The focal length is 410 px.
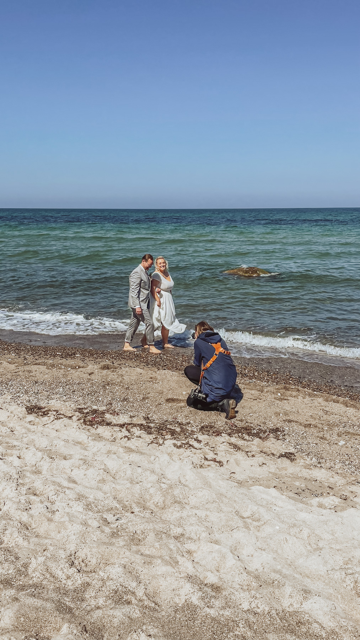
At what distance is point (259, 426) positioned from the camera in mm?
5375

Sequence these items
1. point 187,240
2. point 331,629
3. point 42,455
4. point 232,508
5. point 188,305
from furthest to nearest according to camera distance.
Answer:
point 187,240 > point 188,305 > point 42,455 > point 232,508 > point 331,629

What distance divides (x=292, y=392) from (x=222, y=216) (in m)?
75.8

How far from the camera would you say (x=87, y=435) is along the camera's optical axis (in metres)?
4.90

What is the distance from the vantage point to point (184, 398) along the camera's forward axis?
615 cm

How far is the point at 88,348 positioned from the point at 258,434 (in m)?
4.61

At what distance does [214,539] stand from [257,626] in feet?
2.46

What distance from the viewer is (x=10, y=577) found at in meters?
2.80

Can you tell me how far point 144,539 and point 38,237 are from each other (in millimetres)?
30697

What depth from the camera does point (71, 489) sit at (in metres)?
3.80

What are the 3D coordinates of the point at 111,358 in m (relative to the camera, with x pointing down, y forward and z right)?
(0.75, 7.87, -1.32)

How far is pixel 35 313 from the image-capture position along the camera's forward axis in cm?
1148

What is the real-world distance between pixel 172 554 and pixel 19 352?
6116 millimetres

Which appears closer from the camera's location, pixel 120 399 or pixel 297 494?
pixel 297 494

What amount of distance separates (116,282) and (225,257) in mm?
8571

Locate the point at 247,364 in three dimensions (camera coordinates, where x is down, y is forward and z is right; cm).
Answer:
(87, 789, 131)

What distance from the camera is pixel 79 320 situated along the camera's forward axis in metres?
10.9

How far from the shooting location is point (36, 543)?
10.3 feet

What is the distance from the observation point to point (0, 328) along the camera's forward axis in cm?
1023

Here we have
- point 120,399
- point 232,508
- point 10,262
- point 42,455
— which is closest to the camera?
point 232,508

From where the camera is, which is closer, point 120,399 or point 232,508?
point 232,508

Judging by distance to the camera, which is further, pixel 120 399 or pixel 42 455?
pixel 120 399

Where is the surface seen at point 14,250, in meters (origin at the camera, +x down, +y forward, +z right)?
(-4.02, 23.50, -9.60)
